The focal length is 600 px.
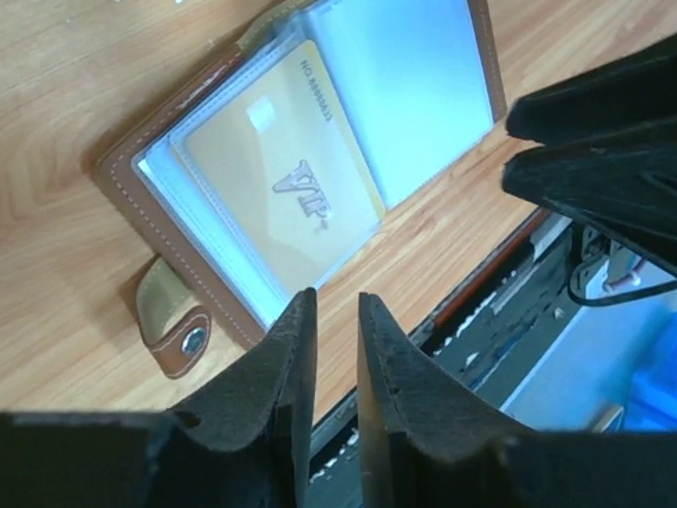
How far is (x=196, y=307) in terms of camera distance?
0.210 metres

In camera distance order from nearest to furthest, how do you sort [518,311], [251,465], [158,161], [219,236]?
[251,465] → [158,161] → [219,236] → [518,311]

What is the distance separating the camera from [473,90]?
0.250m

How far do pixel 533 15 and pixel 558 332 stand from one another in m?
0.275

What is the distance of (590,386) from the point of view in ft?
2.054

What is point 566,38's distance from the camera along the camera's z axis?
1.089ft

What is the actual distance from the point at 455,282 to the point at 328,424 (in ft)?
0.348

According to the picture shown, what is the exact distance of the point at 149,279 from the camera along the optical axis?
0.634 feet

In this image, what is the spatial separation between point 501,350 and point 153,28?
0.330 metres

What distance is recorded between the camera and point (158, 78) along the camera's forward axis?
0.562 feet

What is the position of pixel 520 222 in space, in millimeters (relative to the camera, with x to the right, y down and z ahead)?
(113, -20, 371)

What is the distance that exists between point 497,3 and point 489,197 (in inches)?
4.10

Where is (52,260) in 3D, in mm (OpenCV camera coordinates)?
(-81, 2, 169)

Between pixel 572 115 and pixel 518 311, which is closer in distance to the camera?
pixel 572 115

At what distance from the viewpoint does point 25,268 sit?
0.165 m

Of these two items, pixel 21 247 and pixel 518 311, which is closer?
pixel 21 247

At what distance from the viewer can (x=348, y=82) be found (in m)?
0.206

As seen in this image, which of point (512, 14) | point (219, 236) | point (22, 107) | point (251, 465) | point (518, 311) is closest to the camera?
point (251, 465)

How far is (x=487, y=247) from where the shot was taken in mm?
354

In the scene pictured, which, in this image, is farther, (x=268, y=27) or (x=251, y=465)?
(x=268, y=27)

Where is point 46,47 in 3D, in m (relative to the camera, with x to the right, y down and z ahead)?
(-0.073, -0.052, 0.148)

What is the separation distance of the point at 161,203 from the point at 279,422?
12.1 cm

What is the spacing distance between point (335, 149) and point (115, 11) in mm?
87
